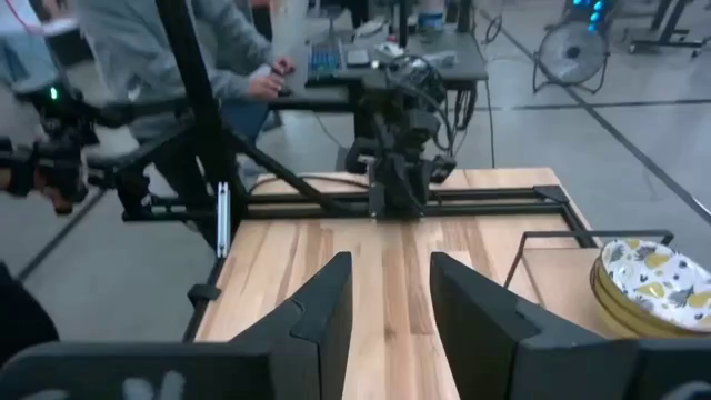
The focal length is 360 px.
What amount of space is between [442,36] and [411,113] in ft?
3.521

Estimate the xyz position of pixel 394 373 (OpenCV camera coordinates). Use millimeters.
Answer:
(58, 262, 547)

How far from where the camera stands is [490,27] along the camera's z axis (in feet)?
12.756

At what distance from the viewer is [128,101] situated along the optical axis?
92.1 cm

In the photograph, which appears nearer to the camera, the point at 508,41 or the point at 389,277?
the point at 389,277

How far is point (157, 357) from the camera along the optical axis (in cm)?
3.6

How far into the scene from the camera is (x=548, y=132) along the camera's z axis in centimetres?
273.1

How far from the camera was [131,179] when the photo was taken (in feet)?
2.494

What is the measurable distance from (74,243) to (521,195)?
2.264 metres

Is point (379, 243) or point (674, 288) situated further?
point (379, 243)

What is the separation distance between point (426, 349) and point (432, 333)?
0.030 meters

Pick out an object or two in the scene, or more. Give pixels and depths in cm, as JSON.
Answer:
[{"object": "person", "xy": [131, 47], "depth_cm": 101.2}]

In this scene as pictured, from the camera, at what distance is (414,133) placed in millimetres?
557

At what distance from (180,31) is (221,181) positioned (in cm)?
30.1

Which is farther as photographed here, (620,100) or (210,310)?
(620,100)

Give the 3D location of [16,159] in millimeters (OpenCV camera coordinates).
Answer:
(-560, -69, 587)

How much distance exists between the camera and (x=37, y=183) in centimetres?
62.7

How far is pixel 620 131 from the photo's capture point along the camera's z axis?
2.681 m
